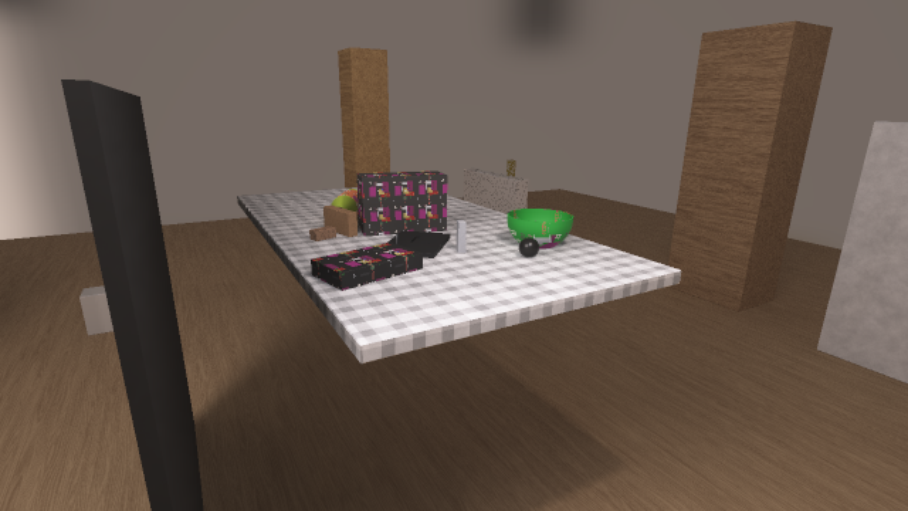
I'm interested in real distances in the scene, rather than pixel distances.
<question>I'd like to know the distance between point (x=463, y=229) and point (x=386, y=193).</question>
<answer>9.4 inches.</answer>
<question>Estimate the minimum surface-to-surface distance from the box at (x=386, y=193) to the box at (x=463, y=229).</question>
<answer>6.9 inches.</answer>
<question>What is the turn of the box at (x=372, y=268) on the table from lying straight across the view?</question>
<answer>44 deg.</answer>
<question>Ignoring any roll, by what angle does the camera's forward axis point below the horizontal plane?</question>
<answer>17 deg.</answer>
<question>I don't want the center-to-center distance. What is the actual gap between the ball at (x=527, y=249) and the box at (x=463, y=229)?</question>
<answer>4.4 inches.</answer>
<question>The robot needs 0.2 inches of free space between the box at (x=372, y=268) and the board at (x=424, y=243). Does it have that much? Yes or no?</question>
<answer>Yes.</answer>
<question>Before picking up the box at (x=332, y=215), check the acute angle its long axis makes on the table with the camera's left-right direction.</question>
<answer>46 deg.</answer>
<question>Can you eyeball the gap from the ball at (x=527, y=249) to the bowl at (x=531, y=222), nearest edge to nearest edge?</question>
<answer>0.9 inches.</answer>
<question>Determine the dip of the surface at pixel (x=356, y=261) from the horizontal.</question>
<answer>2 deg.</answer>
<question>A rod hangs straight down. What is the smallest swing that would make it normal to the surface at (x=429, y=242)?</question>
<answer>0 deg.</answer>
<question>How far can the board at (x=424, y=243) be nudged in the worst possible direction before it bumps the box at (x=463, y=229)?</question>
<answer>1.3 inches.</answer>
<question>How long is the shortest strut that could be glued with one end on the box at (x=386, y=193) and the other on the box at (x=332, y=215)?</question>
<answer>0.5 inches.</answer>
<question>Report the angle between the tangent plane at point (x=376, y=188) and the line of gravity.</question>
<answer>0 deg.</answer>
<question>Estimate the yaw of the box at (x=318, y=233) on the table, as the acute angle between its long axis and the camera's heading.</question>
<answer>42 deg.</answer>
